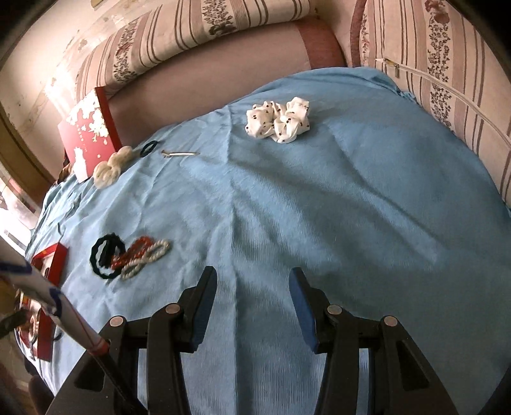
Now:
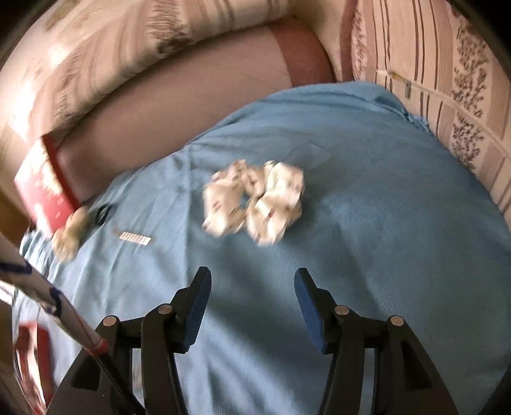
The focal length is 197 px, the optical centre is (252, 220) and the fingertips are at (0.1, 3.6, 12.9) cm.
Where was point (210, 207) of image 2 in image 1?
[250, 119]
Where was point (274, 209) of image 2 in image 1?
[291, 118]
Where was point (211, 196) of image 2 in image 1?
[250, 113]
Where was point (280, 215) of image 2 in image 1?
[294, 121]
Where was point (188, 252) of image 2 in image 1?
[230, 149]
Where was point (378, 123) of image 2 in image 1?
[373, 93]
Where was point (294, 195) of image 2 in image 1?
[304, 110]
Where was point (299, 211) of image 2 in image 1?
[307, 126]
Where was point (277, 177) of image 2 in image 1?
[293, 103]
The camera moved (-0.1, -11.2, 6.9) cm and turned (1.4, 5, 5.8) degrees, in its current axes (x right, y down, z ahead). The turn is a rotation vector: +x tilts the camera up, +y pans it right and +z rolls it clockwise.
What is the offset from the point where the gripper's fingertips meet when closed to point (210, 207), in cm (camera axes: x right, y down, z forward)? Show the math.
In image 1: (250, 119)
Lens distortion: too large to triangulate
Estimated depth ≈ 16.2 cm
Right of the camera = (x - centre x) · depth / focal length = (210 - 252) · 16.2 / 197 = -3.5 cm
Down from the camera = (y - centre y) · depth / focal length = (207 - 220) · 16.2 / 197 = -1.1 cm
From the fingertips = (right, down, depth) - fingertips = (-3.5, -1.1, 16.2) - (0.1, 3.6, 12.9) = (-3.6, -4.7, 3.3) cm
Between the fingers? no
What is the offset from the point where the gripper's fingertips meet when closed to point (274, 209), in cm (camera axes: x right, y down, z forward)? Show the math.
In image 1: (291, 118)
Lens distortion: too large to triangulate
Estimated depth ≈ 14.7 cm
Right of the camera = (x - centre x) · depth / focal length = (274 - 252) · 14.7 / 197 = 1.6 cm
Down from the camera = (y - centre y) · depth / focal length = (209 - 220) · 14.7 / 197 = -0.8 cm
From the fingertips = (right, down, depth) - fingertips = (1.6, -0.8, 14.7) - (0.1, 3.6, 12.9) = (1.5, -4.4, 1.8) cm
Between the fingers? no
